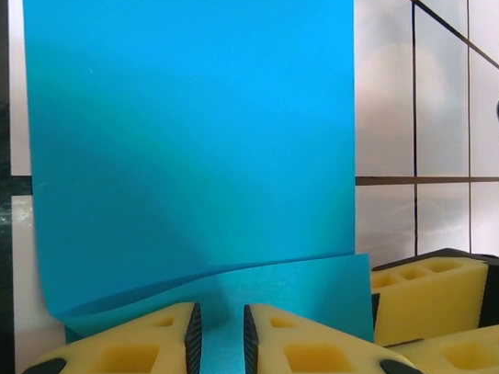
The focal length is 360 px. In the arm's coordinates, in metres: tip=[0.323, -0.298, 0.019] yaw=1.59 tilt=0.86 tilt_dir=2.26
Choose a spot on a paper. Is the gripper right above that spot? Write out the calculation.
Paper: at (191, 121)
Going straight down, the gripper lands at: (212, 316)
Offset right in the picture ≈ -0.004 m
Offset up in the picture ≈ 0.052 m
Picture right, in the arm's axes = (cos(yaw), sin(yaw)) = (cos(1.59), sin(1.59)) = (-0.019, 1.000)
Picture up, in the arm's axes = (-sin(yaw), cos(yaw)) = (-1.000, -0.019)
Move = offset right × picture right + offset up × picture up = -0.004 × (-0.019, 1.000) + 0.052 × (-1.000, -0.019) = (-0.052, -0.005) m
Goal = tip + move = (0.323, -0.298) + (-0.052, -0.005) = (0.271, -0.303) m
Length of the move = √((-0.052)² + (-0.005)²) = 0.052 m
Lined up (within 0.02 m)? 0.052 ≥ 0.02, so no
